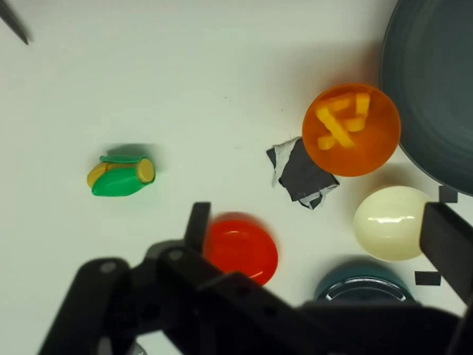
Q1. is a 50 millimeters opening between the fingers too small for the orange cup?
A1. Yes

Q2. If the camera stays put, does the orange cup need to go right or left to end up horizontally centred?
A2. left

